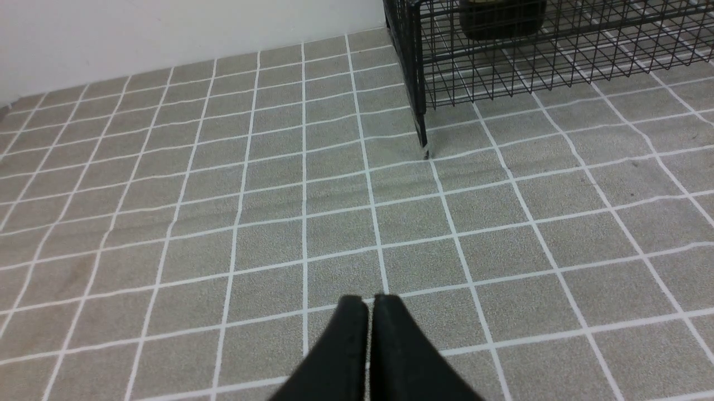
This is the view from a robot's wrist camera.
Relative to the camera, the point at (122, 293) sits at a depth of 326 millimeters.
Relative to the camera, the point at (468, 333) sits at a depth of 266 millimeters.
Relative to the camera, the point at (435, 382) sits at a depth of 77 millimeters.
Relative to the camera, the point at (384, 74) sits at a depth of 479 millimeters.
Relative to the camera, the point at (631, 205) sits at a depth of 314 millimeters.
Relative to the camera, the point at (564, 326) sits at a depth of 261 millimeters.
